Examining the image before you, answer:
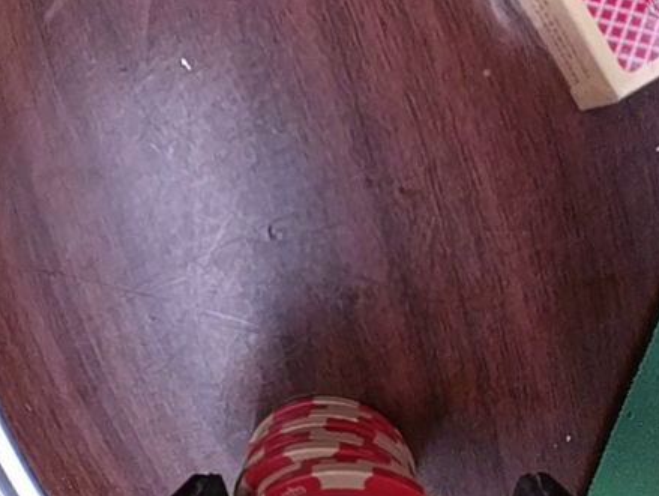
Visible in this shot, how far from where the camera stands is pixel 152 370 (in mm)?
117

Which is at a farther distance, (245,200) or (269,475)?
(245,200)

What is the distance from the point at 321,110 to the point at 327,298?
0.132 feet

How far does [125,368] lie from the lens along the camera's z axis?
11.8cm

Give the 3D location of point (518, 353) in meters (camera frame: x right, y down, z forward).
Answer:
(0.043, 0.024, 0.108)

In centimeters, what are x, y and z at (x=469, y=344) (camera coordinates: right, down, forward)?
(3.1, 2.2, 10.9)

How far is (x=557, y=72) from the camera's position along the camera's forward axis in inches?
3.87

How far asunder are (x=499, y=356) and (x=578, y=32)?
0.233 ft

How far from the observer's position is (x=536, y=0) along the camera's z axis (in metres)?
0.09

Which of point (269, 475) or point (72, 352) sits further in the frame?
point (72, 352)

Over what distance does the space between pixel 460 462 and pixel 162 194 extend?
9.4 cm

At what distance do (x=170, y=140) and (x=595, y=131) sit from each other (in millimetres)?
94

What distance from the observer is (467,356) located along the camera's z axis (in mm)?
110

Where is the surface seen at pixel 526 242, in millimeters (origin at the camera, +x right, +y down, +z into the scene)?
(42, -1, 105)

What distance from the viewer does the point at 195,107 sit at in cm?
10.7

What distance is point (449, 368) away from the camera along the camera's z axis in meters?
0.11

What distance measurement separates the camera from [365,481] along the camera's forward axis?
81 millimetres

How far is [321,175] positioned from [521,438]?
7.8 centimetres

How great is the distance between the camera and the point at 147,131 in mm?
109

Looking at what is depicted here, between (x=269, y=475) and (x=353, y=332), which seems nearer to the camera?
(x=269, y=475)

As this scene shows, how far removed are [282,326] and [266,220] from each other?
24mm
